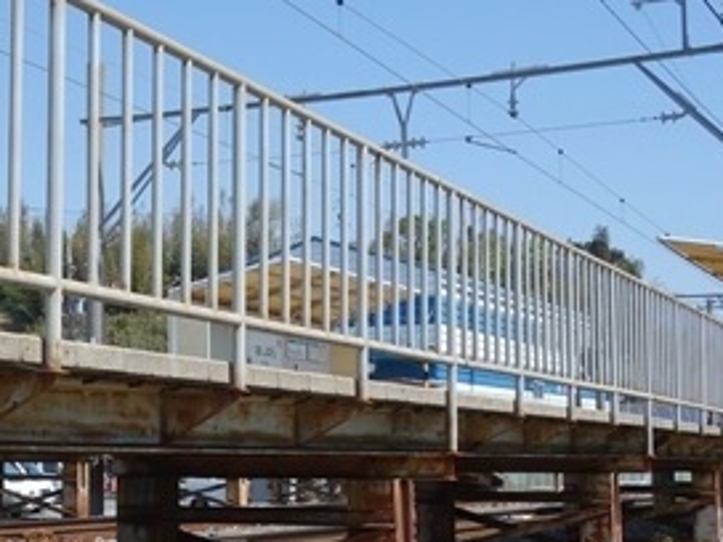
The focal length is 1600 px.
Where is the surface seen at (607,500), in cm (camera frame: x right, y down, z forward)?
(223, 209, 1462)

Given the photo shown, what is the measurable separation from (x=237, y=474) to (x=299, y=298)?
194 centimetres

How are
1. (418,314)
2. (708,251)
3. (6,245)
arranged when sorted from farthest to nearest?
(708,251)
(418,314)
(6,245)

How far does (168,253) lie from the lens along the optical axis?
709cm

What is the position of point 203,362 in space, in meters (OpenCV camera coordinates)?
(-0.67, 0.39, 6.75)

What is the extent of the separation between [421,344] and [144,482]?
2.28 metres

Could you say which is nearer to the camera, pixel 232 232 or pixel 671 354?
pixel 232 232

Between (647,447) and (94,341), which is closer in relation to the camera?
(94,341)

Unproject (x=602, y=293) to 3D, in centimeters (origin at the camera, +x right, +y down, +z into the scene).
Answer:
(187, 18, 1262)

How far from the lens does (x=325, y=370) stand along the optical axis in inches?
334

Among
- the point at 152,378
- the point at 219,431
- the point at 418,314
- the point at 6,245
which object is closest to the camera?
the point at 6,245

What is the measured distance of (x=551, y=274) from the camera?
1145cm

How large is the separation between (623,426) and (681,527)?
402 inches

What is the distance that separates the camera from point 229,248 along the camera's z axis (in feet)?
24.0

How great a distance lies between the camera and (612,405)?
1324 centimetres

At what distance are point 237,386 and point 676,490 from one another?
13.3 meters

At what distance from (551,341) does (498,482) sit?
576cm

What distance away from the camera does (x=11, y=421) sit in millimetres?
5851

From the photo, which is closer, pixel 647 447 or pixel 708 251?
pixel 647 447

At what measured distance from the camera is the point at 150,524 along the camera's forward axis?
33.6ft

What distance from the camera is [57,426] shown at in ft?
20.2

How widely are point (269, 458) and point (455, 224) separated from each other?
187 centimetres

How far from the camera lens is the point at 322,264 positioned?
7.93 metres
